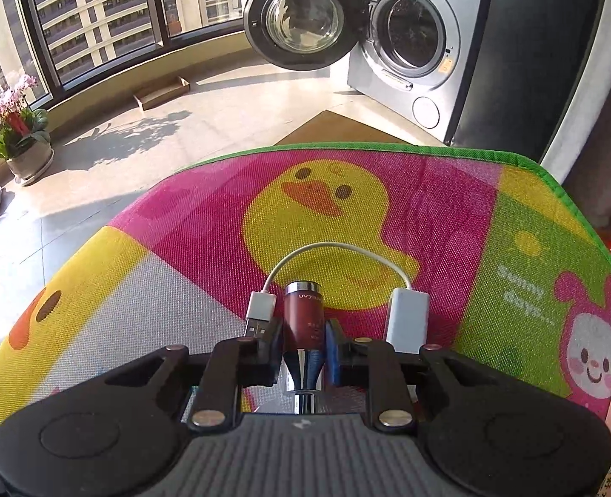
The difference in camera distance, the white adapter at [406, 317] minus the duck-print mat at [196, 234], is -4.9 cm.
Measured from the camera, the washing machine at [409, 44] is 107.2 cm away.
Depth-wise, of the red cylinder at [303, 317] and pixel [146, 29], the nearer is the red cylinder at [303, 317].
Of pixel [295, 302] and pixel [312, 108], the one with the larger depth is pixel [312, 108].
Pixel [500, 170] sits 24.6 cm from the camera.
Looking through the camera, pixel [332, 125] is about 30.7 cm away.
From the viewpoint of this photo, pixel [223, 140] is 120.0 cm away.
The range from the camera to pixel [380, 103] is 131.9 cm.
